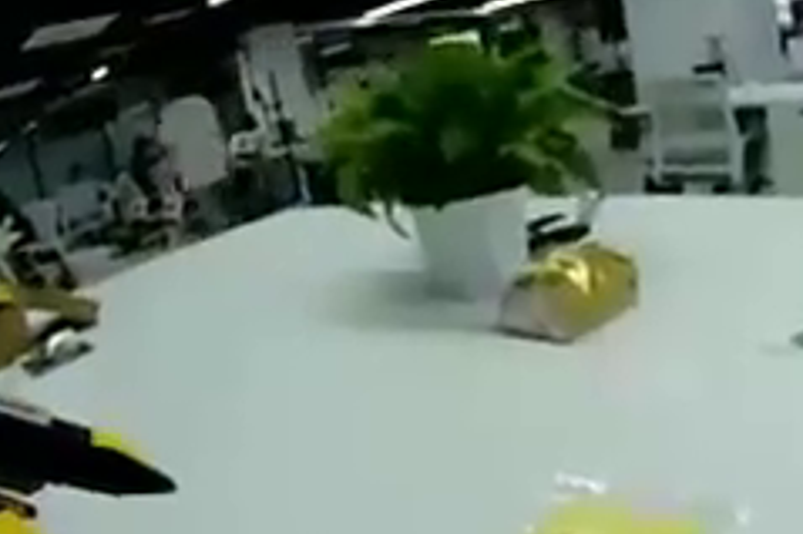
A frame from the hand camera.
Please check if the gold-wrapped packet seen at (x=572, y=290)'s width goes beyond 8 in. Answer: No.
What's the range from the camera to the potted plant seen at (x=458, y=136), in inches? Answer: Close to 30.9 in.
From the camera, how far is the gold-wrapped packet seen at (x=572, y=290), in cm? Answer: Its depth is about 71.6 cm.
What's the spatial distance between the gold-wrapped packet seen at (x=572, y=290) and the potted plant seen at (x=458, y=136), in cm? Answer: Somewhere around 22.5 cm.
